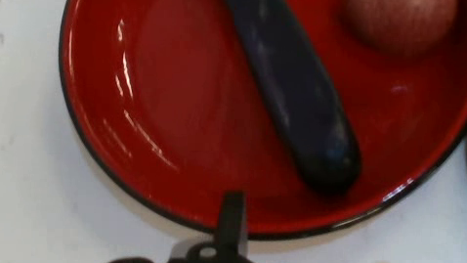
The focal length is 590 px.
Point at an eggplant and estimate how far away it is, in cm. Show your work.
Location: (299, 94)
Opposite edges: (246, 55), (303, 29)
Apparent size = sqrt((303 - 246)**2 + (55 - 29)**2) = 63 px
True size ~ 3.5 cm
Distance from the camera = focal length * true size / apparent size = 590 * 3.5 / 63 = 32.8 cm
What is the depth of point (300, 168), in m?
0.310
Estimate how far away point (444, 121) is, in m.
0.316
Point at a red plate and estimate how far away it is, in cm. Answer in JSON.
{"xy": [169, 113], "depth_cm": 35.7}
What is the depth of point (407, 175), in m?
0.296
